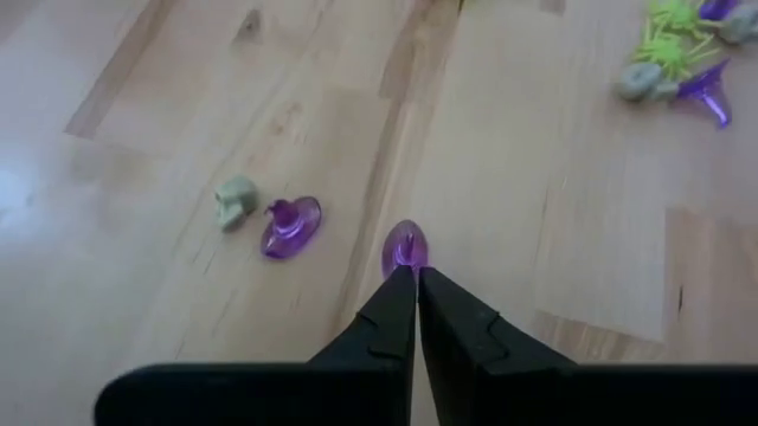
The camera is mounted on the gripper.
Q: From the jaws, how far left or right is the greyish trinket at (237, 202)?
A: left 5.7 centimeters
Q: In this wrist-cam shot, should you move up or down to point straight at the greyish trinket at (237, 202)?
A: up
Q: How far is the small purple trinket at (404, 247) displaced sideways from the gripper fingers?
A: left 0.3 centimeters
